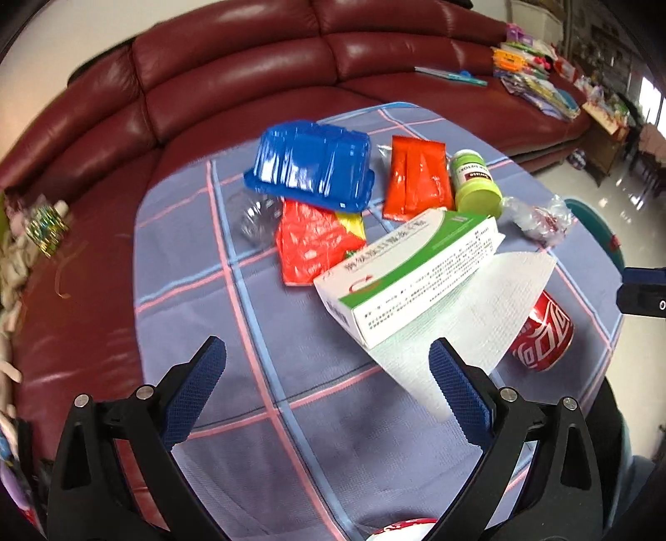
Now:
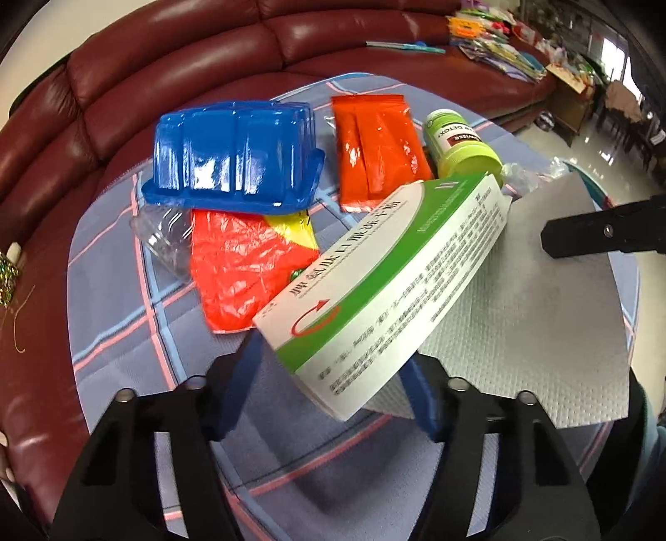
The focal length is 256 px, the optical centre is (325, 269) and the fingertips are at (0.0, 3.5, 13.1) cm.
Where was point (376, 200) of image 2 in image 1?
[409, 215]
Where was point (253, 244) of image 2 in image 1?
[325, 228]
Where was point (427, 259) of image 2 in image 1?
[433, 265]
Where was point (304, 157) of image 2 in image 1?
[365, 177]
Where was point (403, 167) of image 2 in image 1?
[433, 196]
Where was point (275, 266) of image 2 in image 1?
[337, 246]
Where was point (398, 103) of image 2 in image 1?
[440, 149]
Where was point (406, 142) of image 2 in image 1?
[438, 178]
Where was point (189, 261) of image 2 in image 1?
[274, 234]
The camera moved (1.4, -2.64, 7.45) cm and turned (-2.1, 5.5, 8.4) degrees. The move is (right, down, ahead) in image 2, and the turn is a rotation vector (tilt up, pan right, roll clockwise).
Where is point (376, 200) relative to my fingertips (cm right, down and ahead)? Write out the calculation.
In image 1: (409, 215)
Lens distortion: small
Without the rotation = (409, 215) rotated by (2.1, -5.5, -8.4) degrees = (374, 197)
Parallax in y = 197 − 200 = -3 px, too small to triangulate
Estimated depth ≈ 18.9 cm
Right of the camera ≈ 3.9 cm
Down from the camera ≈ -5.3 cm
Offset = (right, down, depth) − fingertips = (3.9, -5.3, 18.9) − (0.0, 3.5, 13.1) = (3.9, -8.8, 5.8) cm
Between the fingers? no
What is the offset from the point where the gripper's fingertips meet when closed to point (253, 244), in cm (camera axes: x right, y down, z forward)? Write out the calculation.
In image 1: (325, 228)
Lens distortion: small
Without the rotation = (325, 228) rotated by (2.1, -5.5, -8.4) degrees = (294, 220)
Parallax in x = 294 − 253 = 41 px
Pixels from centre = 294 − 325 = -31 px
Depth = (focal length × move right − pixels from centre × move ahead) ÷ parallax = (256 × 1.4 − (-31) × 7.45) ÷ 41 = (358.4 − (-230.95)) ÷ 41 = 589.35 ÷ 41 = 14.4 cm
Right of the camera ≈ -4.2 cm
Down from the camera ≈ -1.5 cm
Offset = (right, down, depth) − fingertips = (-4.2, -1.5, 14.4) − (0.0, 3.5, 13.1) = (-4.2, -5.0, 1.3) cm
Between the fingers? no
